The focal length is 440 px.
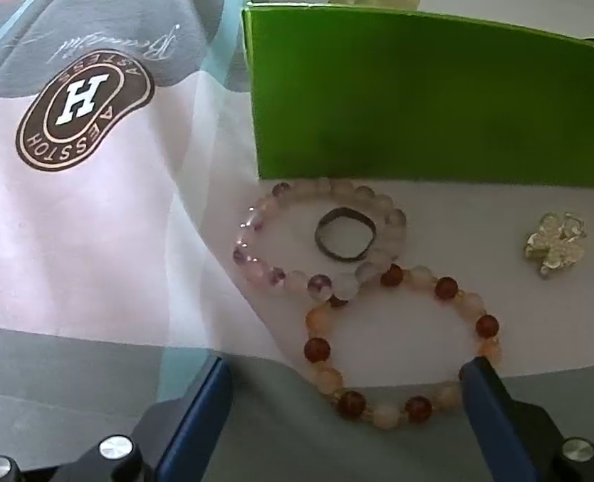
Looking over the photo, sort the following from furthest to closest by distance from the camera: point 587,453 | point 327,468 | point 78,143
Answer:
1. point 78,143
2. point 327,468
3. point 587,453

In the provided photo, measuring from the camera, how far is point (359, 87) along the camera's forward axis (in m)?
0.127

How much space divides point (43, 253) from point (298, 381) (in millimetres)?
108

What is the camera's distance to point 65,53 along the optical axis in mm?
223

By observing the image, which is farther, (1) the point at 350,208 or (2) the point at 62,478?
(1) the point at 350,208

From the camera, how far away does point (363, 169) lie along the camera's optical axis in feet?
0.526

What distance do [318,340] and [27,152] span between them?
162 mm

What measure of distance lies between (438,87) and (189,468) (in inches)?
4.90

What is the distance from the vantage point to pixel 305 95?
0.429ft

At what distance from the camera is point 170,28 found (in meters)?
0.228

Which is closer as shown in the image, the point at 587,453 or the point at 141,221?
the point at 587,453

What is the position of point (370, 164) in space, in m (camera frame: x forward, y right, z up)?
(0.158, 0.027, 0.028)

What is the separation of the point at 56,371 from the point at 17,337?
2.3 cm

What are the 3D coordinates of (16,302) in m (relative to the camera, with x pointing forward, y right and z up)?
(0.139, -0.106, -0.022)

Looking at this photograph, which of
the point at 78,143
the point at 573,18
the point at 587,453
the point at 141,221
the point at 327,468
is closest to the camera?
the point at 587,453

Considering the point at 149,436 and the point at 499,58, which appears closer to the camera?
the point at 149,436

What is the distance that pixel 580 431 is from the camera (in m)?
0.112

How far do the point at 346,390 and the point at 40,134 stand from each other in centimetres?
18.3

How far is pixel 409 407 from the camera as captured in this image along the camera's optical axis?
11.9 centimetres

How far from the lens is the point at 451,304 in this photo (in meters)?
0.139

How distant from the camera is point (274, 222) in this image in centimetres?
15.5

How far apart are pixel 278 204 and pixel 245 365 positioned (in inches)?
2.35

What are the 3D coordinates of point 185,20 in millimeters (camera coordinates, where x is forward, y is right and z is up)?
(232, -69, 130)
